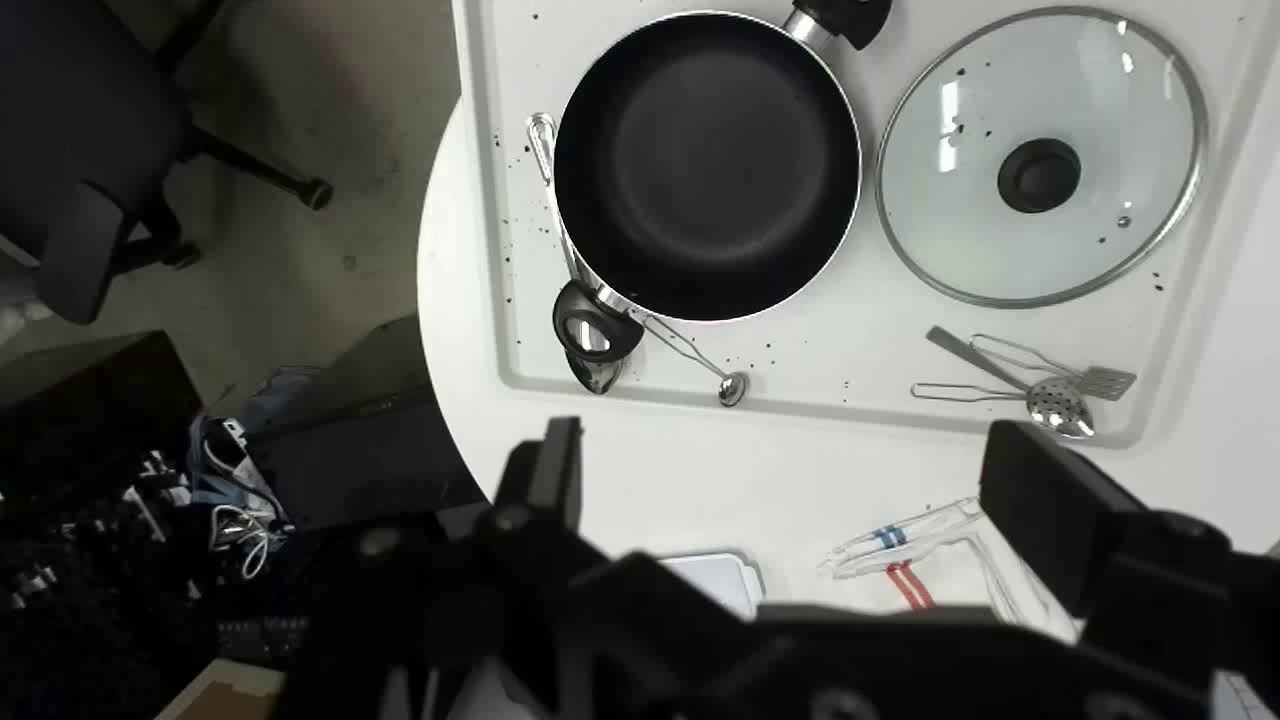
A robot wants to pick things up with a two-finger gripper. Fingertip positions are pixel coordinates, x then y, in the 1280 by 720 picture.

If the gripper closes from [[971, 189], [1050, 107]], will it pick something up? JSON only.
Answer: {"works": false, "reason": "slips"}

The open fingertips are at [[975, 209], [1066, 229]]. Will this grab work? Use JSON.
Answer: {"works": false, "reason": "slips"}

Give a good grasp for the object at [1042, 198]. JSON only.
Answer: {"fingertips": [[994, 209], [1078, 133]]}

